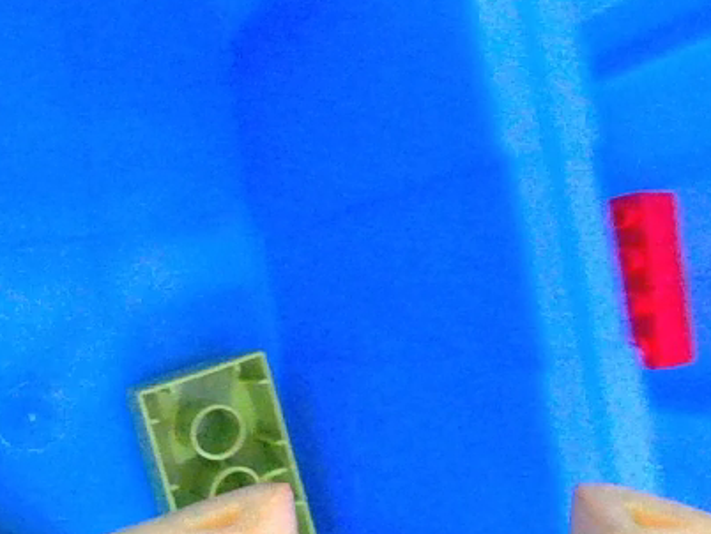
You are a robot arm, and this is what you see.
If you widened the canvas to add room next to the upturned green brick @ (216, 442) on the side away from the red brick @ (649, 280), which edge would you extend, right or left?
left
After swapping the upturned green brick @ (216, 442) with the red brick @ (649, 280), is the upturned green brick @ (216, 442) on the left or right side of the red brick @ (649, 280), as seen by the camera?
right
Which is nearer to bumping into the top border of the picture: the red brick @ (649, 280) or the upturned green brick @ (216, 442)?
the red brick
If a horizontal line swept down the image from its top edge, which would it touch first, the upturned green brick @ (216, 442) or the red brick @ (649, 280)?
the red brick
